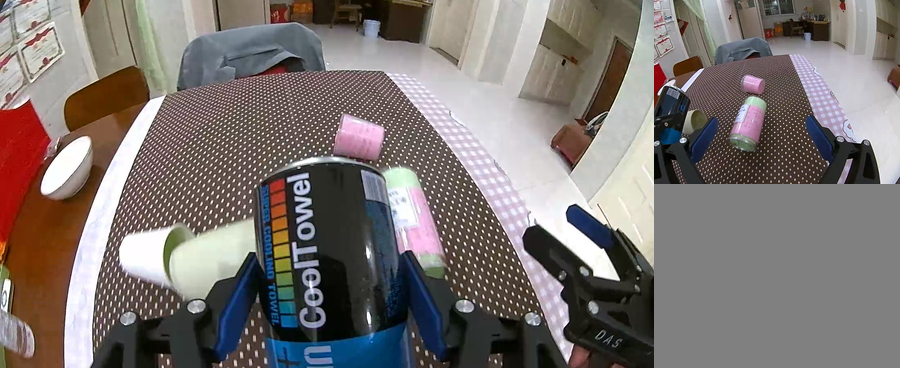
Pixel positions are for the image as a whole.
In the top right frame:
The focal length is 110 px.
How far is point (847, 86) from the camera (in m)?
1.292
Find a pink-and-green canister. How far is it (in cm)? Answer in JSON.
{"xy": [748, 122], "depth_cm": 23.3}
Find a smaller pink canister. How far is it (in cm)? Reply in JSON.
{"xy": [753, 84], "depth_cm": 36.8}
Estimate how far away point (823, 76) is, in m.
1.583
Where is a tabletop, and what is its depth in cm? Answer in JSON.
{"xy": [779, 163], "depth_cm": 19.5}
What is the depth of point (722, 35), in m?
2.055
